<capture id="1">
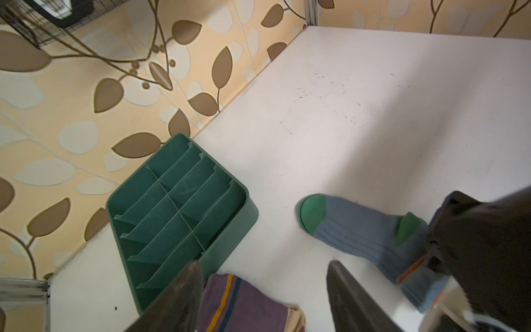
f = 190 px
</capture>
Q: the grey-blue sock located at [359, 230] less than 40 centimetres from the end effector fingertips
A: yep
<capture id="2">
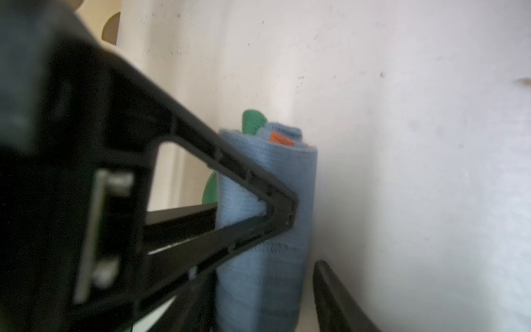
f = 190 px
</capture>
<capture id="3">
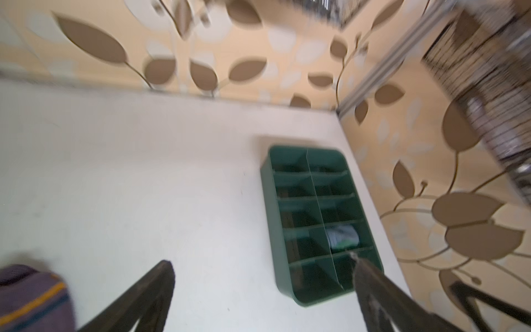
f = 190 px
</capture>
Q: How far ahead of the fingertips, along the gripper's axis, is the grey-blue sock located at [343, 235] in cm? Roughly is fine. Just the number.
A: 26
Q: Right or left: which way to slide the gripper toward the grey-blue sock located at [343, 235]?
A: right
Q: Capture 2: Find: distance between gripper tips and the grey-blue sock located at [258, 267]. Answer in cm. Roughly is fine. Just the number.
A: 2
